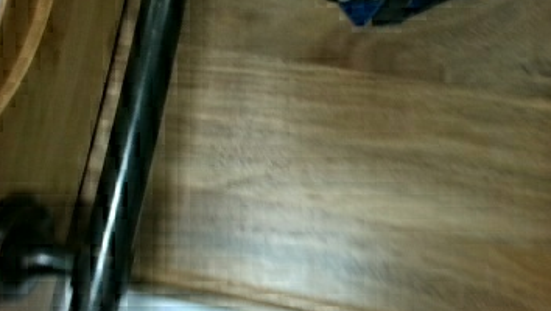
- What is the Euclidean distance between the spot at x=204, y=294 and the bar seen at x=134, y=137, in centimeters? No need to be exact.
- 11 cm.
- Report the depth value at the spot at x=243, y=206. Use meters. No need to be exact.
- 0.29 m.
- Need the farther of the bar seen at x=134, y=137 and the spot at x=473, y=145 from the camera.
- The spot at x=473, y=145.
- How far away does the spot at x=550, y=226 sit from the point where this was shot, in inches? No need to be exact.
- 11 in.
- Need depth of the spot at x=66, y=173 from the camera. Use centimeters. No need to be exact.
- 27 cm.
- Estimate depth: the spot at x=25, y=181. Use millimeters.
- 232 mm.
